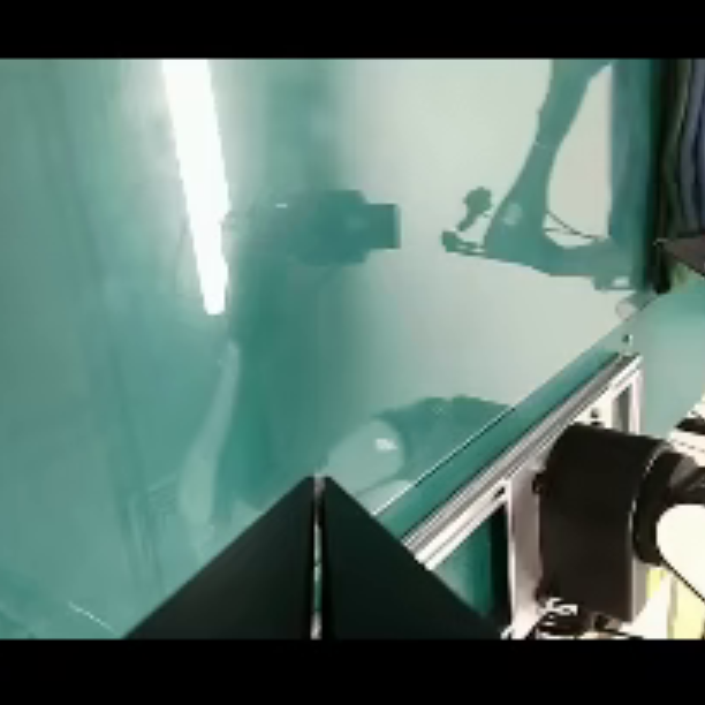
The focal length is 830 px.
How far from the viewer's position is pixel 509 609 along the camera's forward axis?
0.625 metres

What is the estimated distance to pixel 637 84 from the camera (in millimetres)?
661

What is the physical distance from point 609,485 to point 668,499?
42 millimetres

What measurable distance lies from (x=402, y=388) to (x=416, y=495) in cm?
7.6

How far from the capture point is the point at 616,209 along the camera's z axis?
2.206ft

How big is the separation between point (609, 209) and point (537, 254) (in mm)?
123

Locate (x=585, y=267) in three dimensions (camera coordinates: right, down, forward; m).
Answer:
(0.179, -0.065, 0.645)

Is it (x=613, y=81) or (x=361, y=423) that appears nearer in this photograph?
(x=361, y=423)

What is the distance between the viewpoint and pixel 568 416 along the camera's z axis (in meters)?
0.647

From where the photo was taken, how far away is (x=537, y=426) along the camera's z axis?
0.623m

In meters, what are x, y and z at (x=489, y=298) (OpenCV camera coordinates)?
(0.087, -0.034, 0.535)

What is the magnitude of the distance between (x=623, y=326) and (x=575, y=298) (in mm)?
113

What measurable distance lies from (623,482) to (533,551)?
0.325 ft

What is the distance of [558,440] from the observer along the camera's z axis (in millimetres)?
626

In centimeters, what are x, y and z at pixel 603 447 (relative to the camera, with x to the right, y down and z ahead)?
(17.9, 6.8, 60.3)

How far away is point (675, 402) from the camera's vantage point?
880mm

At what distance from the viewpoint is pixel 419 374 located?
0.488 meters

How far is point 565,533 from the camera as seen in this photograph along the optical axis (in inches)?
24.05

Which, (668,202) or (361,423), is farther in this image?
(668,202)

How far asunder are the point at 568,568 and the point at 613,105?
1.141 feet

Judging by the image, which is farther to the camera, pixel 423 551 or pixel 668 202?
pixel 668 202
